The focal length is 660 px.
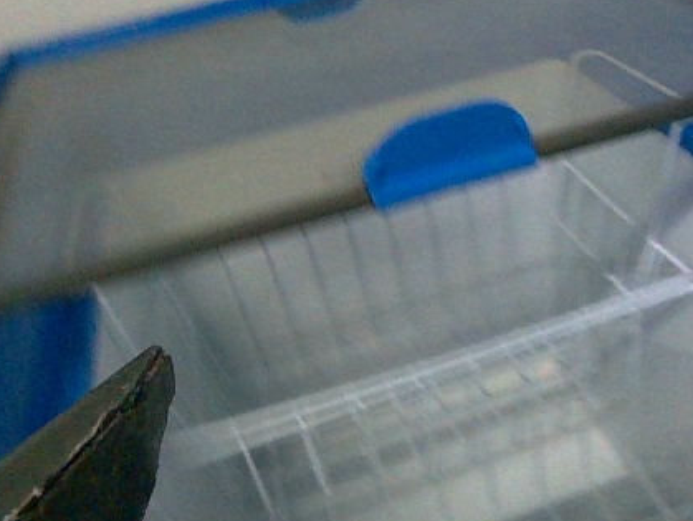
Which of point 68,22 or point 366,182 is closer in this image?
point 366,182

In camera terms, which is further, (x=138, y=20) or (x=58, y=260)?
(x=138, y=20)

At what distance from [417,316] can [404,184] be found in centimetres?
41.8

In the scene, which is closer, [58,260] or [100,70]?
[58,260]

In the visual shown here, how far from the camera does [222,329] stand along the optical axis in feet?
2.107

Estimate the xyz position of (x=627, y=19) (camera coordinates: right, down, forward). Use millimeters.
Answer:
(177, -152, 400)

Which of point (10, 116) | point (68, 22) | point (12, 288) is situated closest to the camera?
point (12, 288)

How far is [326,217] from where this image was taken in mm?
295

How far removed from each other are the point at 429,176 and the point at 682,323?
0.962 feet

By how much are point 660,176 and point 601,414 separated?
0.220 meters

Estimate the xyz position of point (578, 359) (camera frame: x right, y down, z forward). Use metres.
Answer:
(0.209, 0.089, 0.588)

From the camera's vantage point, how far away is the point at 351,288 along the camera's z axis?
2.162 feet

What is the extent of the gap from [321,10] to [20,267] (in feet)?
1.022

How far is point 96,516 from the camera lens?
8.1 cm

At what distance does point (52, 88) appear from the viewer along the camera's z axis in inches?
18.26

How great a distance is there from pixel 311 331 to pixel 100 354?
31.2 cm

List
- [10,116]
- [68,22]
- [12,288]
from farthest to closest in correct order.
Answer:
[68,22]
[10,116]
[12,288]

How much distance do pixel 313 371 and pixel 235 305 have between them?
122 millimetres

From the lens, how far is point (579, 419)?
57.5 cm

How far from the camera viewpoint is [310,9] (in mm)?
514

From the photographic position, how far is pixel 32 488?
71 mm

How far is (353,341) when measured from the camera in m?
0.697

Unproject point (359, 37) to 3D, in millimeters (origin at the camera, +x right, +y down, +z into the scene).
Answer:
(9, -155, 454)
